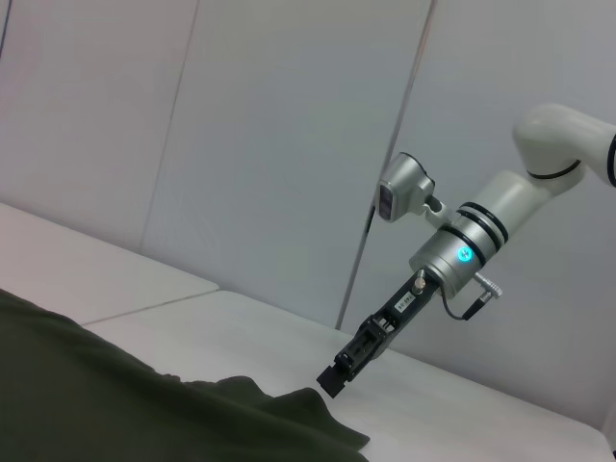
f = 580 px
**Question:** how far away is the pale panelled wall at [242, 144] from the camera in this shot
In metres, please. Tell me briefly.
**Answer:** The pale panelled wall at [242, 144] sits 0.901m from the camera.

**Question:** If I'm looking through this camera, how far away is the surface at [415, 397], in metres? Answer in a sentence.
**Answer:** The distance from the camera to the surface at [415, 397] comes out to 0.680m.

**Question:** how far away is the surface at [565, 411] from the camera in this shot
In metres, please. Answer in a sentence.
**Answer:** Along the camera's viewing axis, the surface at [565, 411] is 0.785m out.

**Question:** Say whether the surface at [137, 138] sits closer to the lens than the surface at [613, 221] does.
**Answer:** No.

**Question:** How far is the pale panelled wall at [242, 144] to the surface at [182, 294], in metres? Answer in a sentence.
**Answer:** The 3D distance between the pale panelled wall at [242, 144] and the surface at [182, 294] comes to 0.246m.

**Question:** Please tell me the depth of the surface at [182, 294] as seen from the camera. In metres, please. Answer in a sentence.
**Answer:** The distance between the lens and the surface at [182, 294] is 0.831m.

